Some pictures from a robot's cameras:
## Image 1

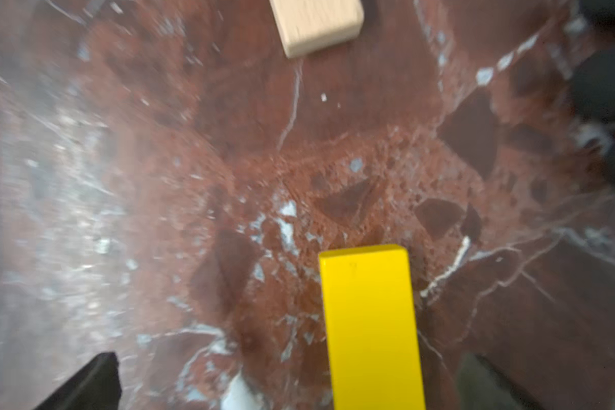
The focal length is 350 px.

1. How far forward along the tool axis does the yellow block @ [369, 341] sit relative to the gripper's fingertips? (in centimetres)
1.7 cm
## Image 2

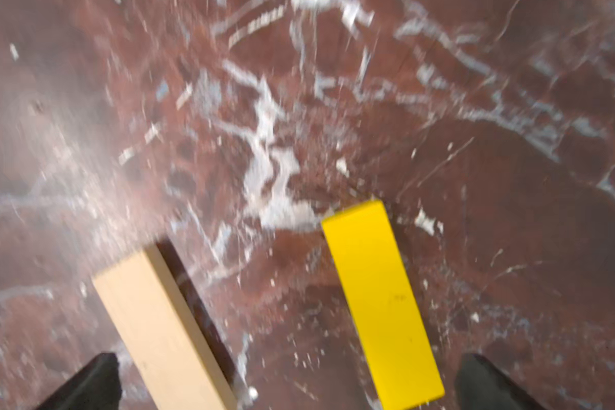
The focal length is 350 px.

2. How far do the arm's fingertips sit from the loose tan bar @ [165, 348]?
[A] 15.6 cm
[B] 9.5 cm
[B]
